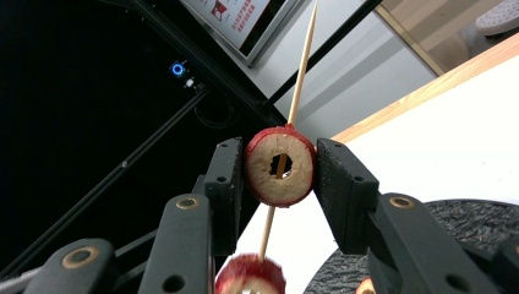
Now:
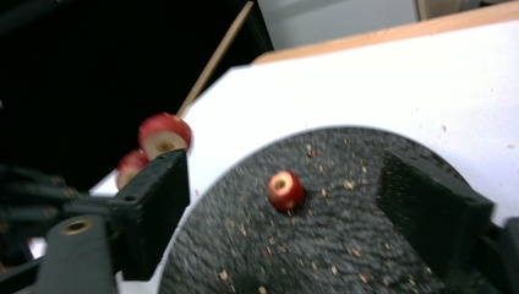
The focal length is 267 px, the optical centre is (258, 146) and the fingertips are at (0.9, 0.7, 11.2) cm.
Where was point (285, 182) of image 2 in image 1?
[372, 291]
